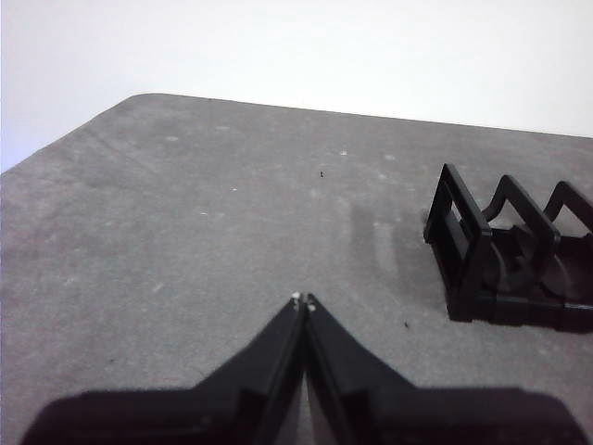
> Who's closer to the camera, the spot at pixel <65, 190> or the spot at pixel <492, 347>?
the spot at pixel <492, 347>
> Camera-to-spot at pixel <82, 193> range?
43.3 cm
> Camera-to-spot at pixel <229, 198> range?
44.8 cm
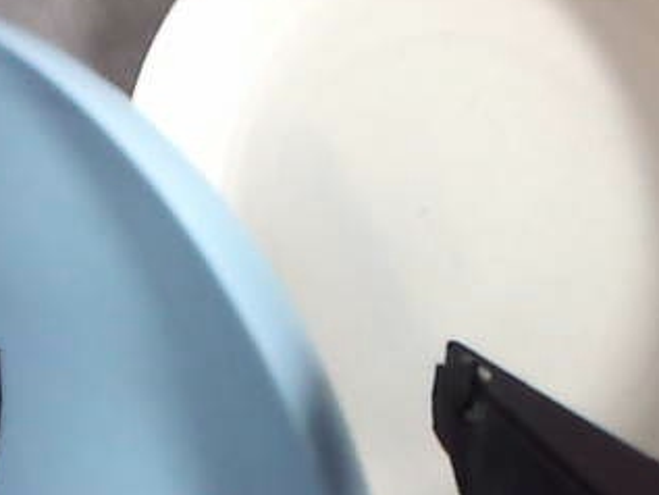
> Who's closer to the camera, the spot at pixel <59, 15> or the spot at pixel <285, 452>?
the spot at pixel <285, 452>
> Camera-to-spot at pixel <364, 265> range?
27.6 cm
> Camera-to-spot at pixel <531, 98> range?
24.1 cm
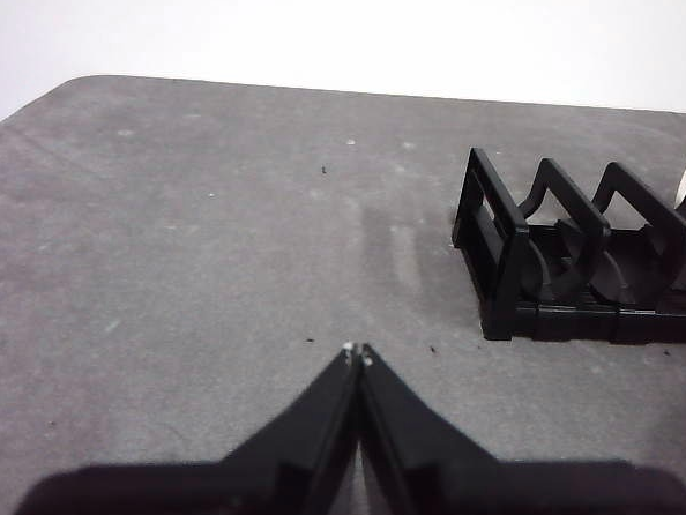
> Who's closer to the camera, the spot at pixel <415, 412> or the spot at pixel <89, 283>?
the spot at pixel <415, 412>
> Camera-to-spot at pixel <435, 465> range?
5.8 cm
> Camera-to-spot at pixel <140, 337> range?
30.3 cm
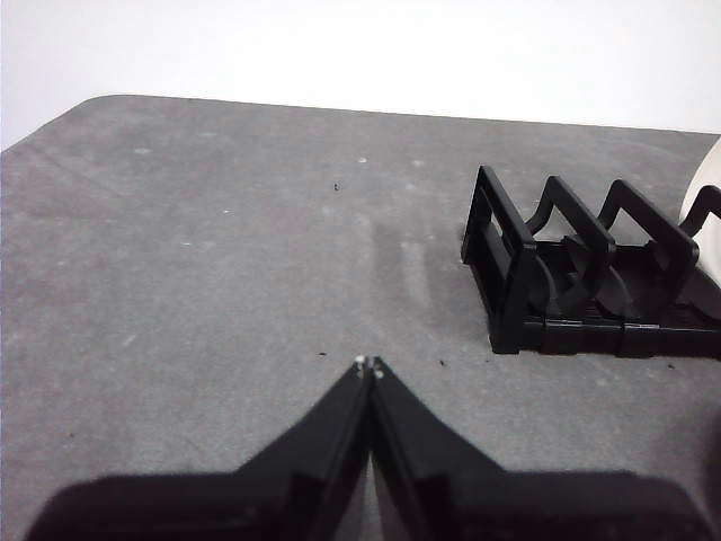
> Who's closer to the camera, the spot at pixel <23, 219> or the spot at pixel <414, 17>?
the spot at pixel <23, 219>
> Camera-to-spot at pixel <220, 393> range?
27.6 cm
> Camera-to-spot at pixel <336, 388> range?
11.1 cm
